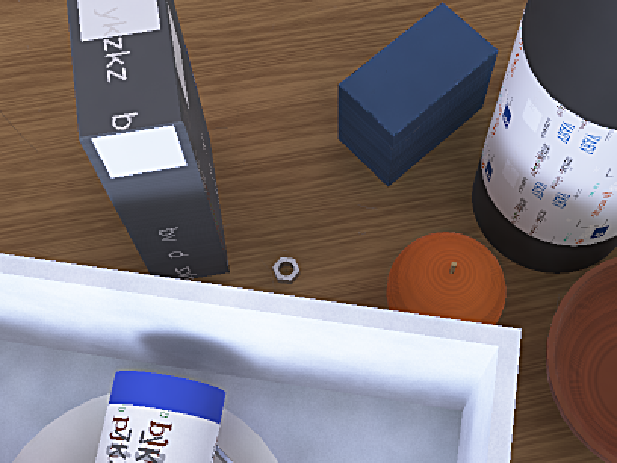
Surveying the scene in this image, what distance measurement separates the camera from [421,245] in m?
0.466

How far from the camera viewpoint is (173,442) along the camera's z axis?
40.3cm

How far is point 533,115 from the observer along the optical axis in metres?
0.396

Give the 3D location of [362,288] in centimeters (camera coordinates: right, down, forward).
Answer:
(2.9, 3.1, 50.9)

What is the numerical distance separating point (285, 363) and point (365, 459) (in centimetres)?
6.8

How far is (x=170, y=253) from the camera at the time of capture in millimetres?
477

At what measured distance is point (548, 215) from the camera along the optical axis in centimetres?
44.9

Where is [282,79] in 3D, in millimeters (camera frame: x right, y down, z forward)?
(-16, -90, 563)

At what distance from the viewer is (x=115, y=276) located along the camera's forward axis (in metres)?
0.387

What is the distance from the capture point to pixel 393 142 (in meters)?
0.486

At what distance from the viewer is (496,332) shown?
37.3 cm

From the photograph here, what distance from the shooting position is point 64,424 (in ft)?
1.513

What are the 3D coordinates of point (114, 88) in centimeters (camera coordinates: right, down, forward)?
(-7.6, -5.6, 37.2)
